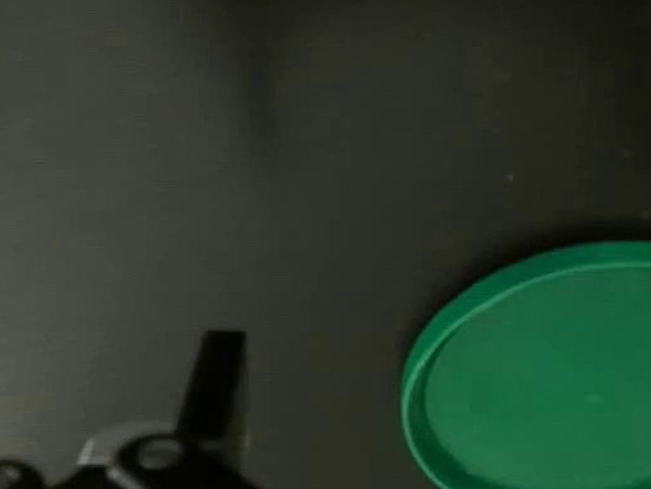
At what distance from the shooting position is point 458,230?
7.47 inches

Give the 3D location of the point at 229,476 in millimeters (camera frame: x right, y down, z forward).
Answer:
(-11, 28, 110)

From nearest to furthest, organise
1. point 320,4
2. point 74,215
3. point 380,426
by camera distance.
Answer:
point 320,4 < point 74,215 < point 380,426

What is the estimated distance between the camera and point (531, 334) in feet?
0.67

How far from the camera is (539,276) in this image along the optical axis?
0.19 meters

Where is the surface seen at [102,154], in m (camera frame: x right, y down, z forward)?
(-0.043, -0.017, 0.178)

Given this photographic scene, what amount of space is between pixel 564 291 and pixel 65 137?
106mm

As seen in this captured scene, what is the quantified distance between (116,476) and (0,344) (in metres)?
0.11

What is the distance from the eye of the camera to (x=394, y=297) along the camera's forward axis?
0.20 m

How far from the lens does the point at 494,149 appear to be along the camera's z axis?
0.581ft

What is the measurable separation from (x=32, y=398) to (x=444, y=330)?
0.10 metres

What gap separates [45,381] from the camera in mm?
220

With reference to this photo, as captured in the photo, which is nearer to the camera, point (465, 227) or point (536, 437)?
point (465, 227)

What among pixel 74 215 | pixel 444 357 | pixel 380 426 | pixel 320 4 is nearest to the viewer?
pixel 320 4

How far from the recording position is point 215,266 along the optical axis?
0.643 ft

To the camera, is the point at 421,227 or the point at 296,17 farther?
the point at 421,227

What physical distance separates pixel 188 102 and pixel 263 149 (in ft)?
0.06

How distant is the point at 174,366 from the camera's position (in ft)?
0.71

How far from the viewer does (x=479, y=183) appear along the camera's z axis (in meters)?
0.18

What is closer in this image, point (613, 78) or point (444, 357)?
point (613, 78)

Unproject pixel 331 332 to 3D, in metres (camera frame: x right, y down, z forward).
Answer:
(0.001, 0.020, 0.209)

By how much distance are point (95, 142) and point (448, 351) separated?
0.09 meters
